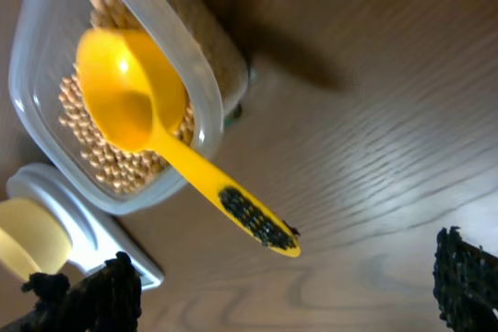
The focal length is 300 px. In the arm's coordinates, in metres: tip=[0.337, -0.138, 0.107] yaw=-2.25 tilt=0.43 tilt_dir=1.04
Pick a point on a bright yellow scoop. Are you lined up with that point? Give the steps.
Bright yellow scoop: at (133, 88)
Where the gripper would land: (353, 139)
Error right in the image ≈ -0.118 m
Error up in the image ≈ 0.033 m
Image right, in the arm's axes = (cos(yaw), sin(yaw)) = (cos(-2.25), sin(-2.25)) = (-0.628, -0.778)
Image up, in the arm's axes = (-sin(yaw), cos(yaw)) = (0.778, -0.628)
Move = error right × image right + error up × image up = -0.118 × (-0.628, -0.778) + 0.033 × (0.778, -0.628) = (0.100, 0.071) m
Target = tip + move = (0.337, -0.138) + (0.100, 0.071) = (0.437, -0.067) m
Distance to move = √(0.100² + 0.071²) = 0.123 m
Lined up (within 0.02 m)? 0.123 ≥ 0.02, so no
